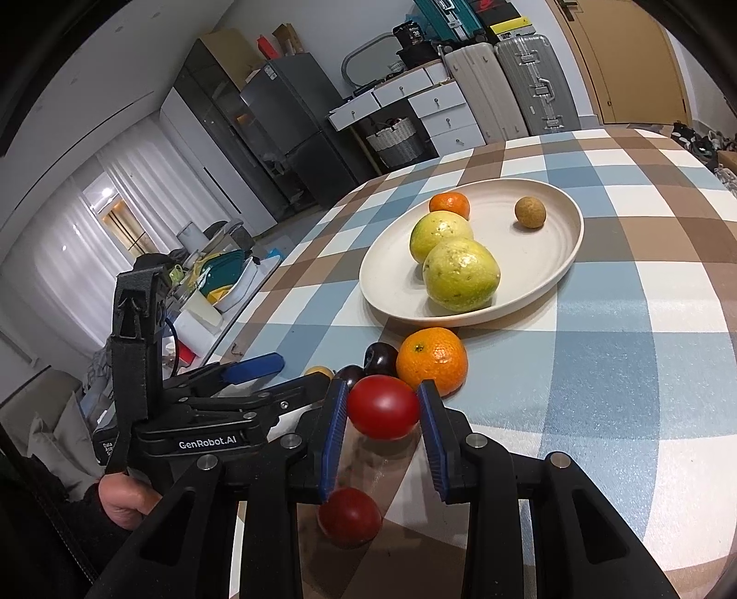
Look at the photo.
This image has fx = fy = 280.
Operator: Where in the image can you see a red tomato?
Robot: <383, 407>
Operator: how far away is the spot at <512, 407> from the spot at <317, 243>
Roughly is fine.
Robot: My estimate is 45 cm.
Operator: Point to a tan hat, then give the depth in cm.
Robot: I don't see any tan hat in this image.
